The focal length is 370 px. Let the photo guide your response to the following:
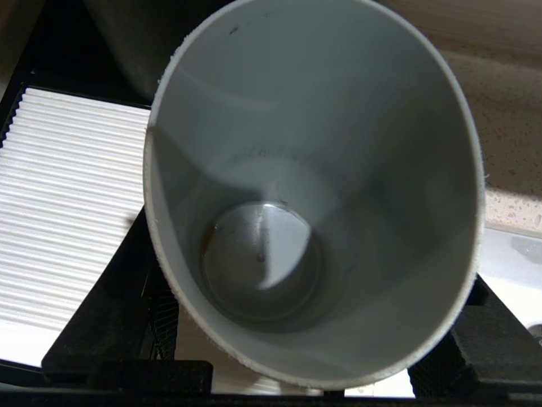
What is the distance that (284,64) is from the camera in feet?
0.246

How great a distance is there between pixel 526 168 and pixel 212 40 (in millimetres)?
315

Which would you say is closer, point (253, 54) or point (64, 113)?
point (253, 54)

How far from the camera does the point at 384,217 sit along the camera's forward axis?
0.085 meters

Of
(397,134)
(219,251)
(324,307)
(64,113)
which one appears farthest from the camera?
(64,113)

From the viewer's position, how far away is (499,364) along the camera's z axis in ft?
0.178

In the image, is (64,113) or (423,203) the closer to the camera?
(423,203)

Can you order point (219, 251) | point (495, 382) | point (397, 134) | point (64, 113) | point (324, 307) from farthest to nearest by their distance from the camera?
point (64, 113) > point (219, 251) > point (324, 307) > point (397, 134) > point (495, 382)

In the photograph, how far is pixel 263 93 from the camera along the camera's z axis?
0.082m

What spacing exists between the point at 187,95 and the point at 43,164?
6.71 inches

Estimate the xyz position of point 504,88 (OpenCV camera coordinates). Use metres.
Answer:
(0.180, -0.089, 0.293)

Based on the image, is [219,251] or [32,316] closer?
[219,251]

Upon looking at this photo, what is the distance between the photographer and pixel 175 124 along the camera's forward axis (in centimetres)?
6.1

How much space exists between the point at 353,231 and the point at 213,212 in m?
0.042

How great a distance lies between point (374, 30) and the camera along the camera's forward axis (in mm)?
65

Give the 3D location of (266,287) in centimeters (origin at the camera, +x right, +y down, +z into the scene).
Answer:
(-0.2, 2.6, 11.2)

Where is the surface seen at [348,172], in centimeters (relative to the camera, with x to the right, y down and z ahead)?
(2.0, -0.8, 9.6)

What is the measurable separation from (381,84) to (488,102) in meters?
0.286

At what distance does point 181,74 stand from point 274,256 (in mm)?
73

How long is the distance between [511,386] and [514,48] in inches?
11.40

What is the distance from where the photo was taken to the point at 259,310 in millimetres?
109

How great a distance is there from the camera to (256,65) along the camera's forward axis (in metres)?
0.073

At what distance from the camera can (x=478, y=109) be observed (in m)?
0.304
